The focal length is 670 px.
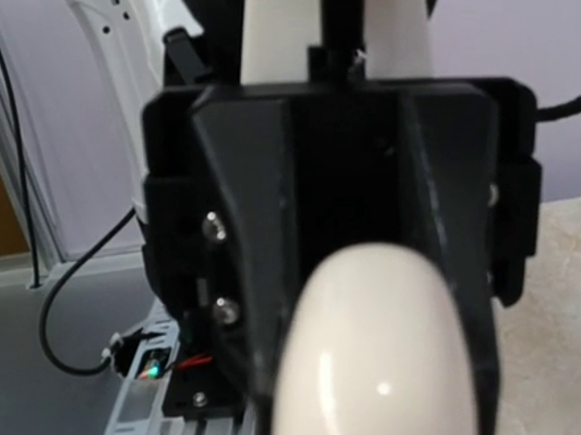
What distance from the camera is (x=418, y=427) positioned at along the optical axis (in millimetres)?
63

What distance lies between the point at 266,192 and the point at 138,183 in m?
0.415

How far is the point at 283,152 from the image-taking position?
0.430 feet

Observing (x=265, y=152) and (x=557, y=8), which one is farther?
(x=557, y=8)

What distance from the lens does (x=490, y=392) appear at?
0.297 feet

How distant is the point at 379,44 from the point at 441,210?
6.7 centimetres

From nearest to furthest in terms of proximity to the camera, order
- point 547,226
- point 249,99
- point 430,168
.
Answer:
1. point 430,168
2. point 249,99
3. point 547,226

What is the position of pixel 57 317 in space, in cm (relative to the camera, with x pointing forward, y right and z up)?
(71.6, -25.4, -11.0)

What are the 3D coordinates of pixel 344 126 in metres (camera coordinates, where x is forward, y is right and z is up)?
(0.154, 0.012, 0.021)

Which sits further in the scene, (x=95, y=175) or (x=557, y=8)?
(x=95, y=175)

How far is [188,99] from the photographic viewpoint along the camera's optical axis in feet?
0.550

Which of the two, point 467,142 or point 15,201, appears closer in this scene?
point 467,142

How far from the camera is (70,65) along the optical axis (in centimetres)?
72.9

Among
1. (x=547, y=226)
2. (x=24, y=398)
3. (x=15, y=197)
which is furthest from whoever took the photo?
(x=15, y=197)

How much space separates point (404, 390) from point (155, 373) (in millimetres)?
567

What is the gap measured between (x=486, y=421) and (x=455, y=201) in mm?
43

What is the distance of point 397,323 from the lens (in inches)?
2.85

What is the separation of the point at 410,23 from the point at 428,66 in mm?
13

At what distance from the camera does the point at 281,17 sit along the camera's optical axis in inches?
6.63

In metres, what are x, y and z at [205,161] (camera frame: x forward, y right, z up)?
(0.135, -0.017, 0.011)

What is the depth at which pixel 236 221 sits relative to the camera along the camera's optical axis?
11.8cm

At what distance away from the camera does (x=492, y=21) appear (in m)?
0.683
